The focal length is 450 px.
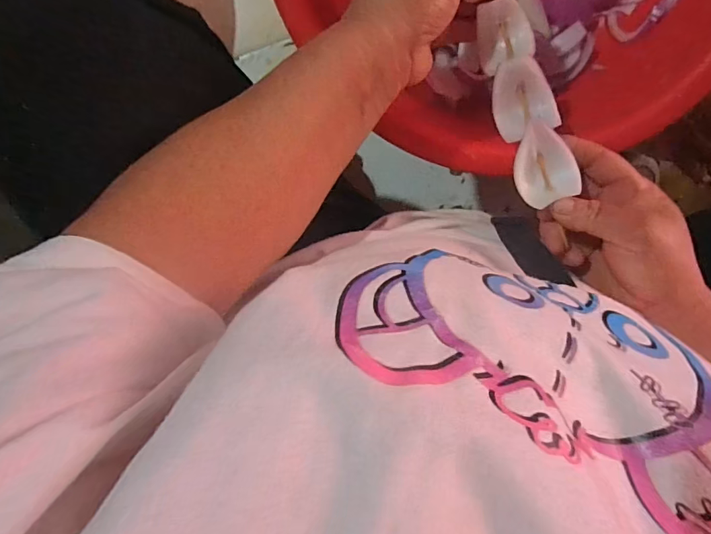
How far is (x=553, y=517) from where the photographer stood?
0.12 m

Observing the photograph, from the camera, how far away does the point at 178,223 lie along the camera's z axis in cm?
22.8

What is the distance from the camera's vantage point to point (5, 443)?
0.433ft

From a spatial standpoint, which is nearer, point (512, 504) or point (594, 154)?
point (512, 504)

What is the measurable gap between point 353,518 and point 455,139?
0.29 meters

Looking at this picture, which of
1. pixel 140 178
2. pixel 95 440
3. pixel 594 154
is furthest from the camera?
pixel 594 154

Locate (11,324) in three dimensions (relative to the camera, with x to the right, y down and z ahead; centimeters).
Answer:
(-11.6, 1.8, 17.1)

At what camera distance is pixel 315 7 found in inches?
12.88

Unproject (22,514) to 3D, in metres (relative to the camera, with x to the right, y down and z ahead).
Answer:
(-0.080, 0.059, 0.125)

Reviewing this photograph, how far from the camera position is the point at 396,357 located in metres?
0.14

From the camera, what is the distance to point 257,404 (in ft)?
0.43

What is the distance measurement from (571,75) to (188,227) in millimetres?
357

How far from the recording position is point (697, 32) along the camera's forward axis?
303 millimetres

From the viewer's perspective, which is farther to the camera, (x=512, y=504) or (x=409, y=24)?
(x=409, y=24)

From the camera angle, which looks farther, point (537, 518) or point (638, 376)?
point (638, 376)

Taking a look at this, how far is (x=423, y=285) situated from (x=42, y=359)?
0.13 metres

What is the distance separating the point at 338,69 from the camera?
24.5 cm

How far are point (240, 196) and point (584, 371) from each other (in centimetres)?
17.9

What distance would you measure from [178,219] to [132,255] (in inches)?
1.00

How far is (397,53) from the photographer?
0.26m

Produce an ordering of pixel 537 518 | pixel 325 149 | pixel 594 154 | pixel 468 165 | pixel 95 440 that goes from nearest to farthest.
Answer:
pixel 537 518 < pixel 95 440 < pixel 325 149 < pixel 594 154 < pixel 468 165

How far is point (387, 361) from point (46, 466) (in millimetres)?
93

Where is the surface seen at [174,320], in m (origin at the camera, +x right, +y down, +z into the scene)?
(-0.075, 0.021, 0.204)
